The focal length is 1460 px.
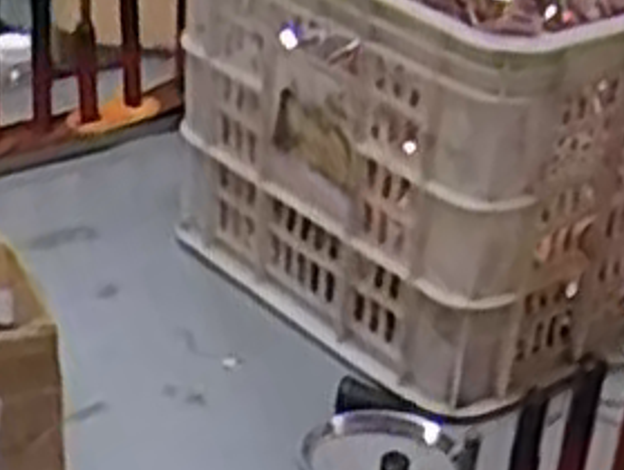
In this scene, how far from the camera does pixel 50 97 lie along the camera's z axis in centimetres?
125.7

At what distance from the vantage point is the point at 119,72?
135.6 centimetres

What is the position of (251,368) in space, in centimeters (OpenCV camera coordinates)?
(-4.2, 9.2, 101.6)

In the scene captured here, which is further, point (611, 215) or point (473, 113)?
point (611, 215)

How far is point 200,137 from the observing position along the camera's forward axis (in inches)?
44.09

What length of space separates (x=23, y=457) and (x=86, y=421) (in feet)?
0.453

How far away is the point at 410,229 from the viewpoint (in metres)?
0.970

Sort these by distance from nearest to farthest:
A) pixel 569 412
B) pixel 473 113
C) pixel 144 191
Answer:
pixel 569 412 < pixel 473 113 < pixel 144 191

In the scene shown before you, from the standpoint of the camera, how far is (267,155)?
3.485 feet

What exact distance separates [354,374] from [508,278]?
0.426 feet

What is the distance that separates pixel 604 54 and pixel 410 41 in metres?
0.123

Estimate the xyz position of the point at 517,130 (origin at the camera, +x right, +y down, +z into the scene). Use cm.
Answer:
(12.8, -6.5, 90.4)

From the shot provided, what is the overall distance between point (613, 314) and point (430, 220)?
0.193 m

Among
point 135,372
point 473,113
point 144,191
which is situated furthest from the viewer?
point 144,191

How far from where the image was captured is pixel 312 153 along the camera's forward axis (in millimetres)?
1027

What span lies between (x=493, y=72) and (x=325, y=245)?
22.0cm

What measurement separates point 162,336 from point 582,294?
0.997 ft

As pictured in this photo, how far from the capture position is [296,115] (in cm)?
103.3

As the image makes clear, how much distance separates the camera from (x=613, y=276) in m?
1.052

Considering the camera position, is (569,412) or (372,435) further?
(372,435)

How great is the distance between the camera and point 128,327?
1068mm

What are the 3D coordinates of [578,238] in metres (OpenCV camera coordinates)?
(0.184, 0.002, 1.004)

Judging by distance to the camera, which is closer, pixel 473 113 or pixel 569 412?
pixel 569 412
